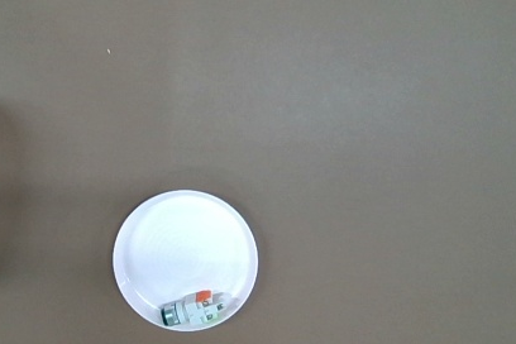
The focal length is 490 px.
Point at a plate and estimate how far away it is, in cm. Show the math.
Position in the image: (184, 243)
Opposite edges: (113, 260), (257, 260)
Size in the image = 257 - 113 = 144 px
Real size ≈ 18.4 cm
Distance from the camera = focal length × real size / size in the image = 490 × 18.4 / 144 = 62.6 cm
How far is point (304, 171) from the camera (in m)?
0.617
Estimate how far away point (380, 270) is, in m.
0.628
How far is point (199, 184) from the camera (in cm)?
62.7
